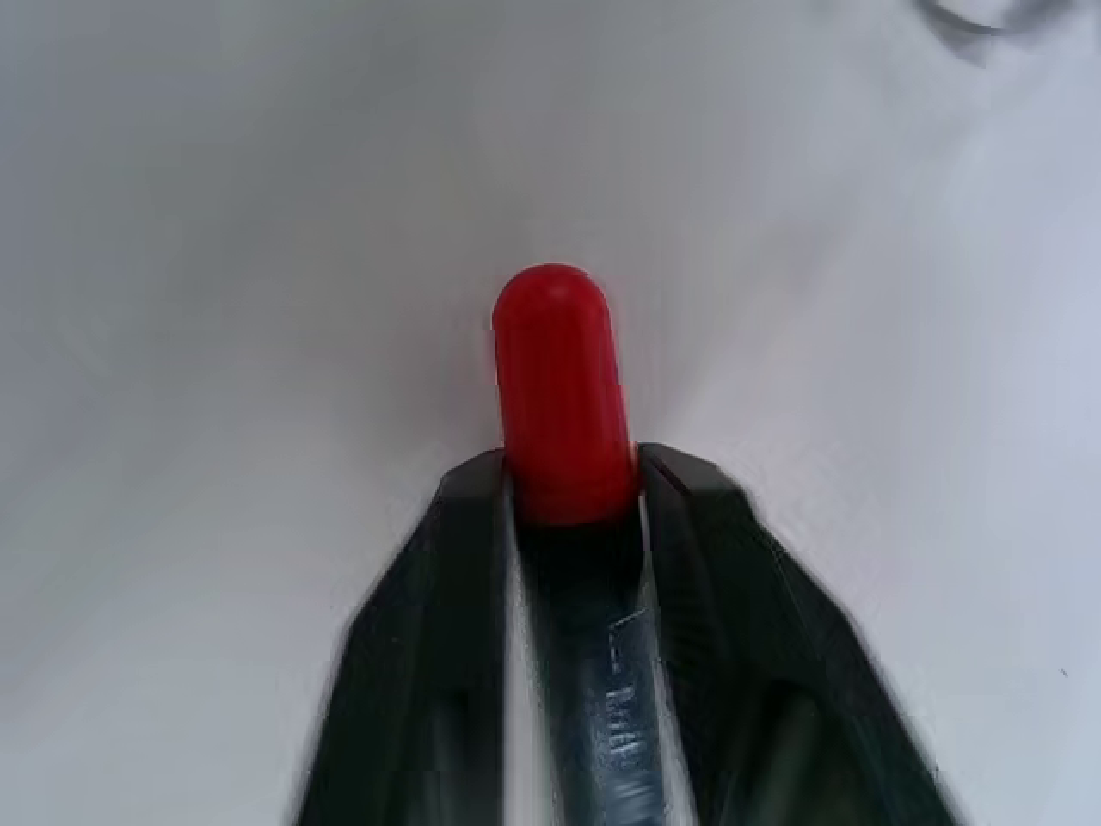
**Determine the physical width of the red-capped marker. (in cm)**
1.6

**real length of the red-capped marker? (in cm)**
3.3

**Give me the range from the camera to the red-capped marker. (in cm)**
8.7

